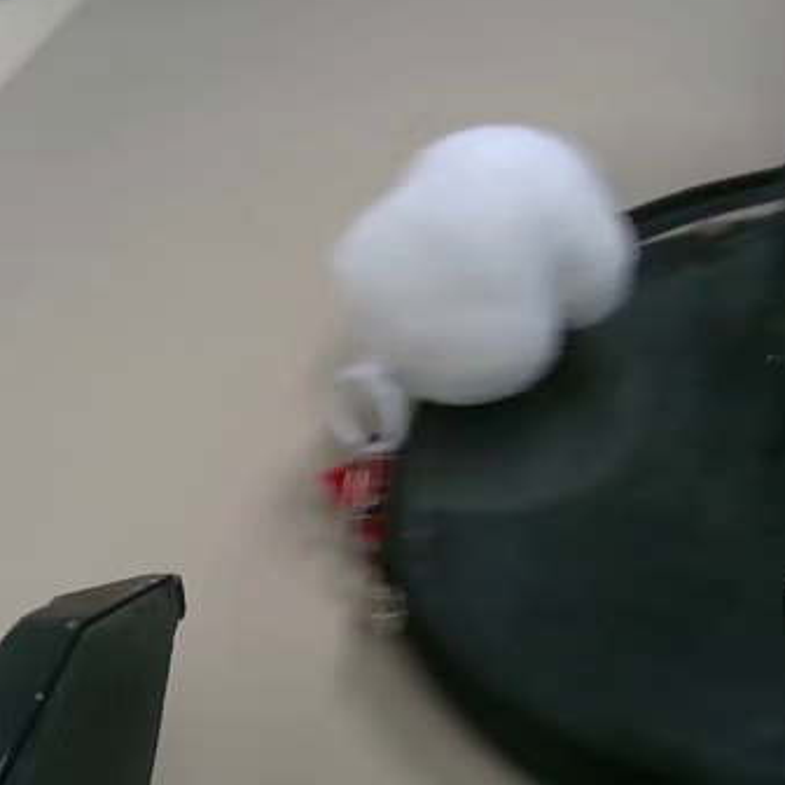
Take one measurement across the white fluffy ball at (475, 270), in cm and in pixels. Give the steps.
Physical size ≈ 6.3 cm
Endpoints: (379, 363), (587, 162)
Size in pixels = √((587 − 379)² + (363 − 162)²) = 289 px
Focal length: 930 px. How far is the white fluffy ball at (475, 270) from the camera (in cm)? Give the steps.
Distance = focal length × physical size / size in pixels = 930 × 6.3 / 289 = 20.3 cm
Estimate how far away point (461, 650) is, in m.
0.174
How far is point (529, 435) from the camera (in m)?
0.206
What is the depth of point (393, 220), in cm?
19.1
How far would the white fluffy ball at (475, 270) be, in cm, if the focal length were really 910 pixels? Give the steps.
Distance = focal length × physical size / size in pixels = 910 × 6.3 / 289 = 19.8 cm
